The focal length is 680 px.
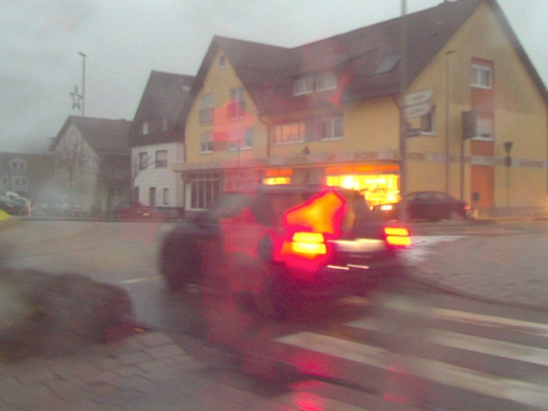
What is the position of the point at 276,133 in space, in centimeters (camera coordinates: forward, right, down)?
(4283, 15, -446)

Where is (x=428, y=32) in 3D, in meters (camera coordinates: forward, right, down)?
(37.39, 8.68, -9.43)

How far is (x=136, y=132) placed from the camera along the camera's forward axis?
6253 cm

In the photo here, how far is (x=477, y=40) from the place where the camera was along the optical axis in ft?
119

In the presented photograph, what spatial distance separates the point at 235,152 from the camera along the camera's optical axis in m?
46.4

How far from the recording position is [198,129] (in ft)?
166

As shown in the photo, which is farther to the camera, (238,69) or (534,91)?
(238,69)

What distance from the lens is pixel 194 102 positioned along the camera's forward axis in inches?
2009

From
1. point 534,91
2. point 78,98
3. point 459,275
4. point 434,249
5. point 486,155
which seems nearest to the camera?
point 434,249

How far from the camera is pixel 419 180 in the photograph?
33.7 metres

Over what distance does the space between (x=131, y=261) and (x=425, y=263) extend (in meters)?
7.15

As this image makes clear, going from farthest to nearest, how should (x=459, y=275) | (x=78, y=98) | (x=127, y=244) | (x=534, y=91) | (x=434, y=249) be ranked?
(x=534, y=91) → (x=78, y=98) → (x=127, y=244) → (x=459, y=275) → (x=434, y=249)

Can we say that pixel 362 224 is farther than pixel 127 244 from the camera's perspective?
No

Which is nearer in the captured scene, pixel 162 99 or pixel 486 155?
pixel 486 155

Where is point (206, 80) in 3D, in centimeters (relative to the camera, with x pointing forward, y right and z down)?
(4962, -492, -894)

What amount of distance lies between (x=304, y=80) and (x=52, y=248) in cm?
2715

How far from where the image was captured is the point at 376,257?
690cm

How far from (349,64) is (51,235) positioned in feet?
79.5

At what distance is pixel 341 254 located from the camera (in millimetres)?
6742

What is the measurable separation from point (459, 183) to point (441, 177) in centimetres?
144

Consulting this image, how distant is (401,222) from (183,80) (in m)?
55.8

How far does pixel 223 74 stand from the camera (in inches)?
1878

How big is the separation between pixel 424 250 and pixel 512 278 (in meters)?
3.20
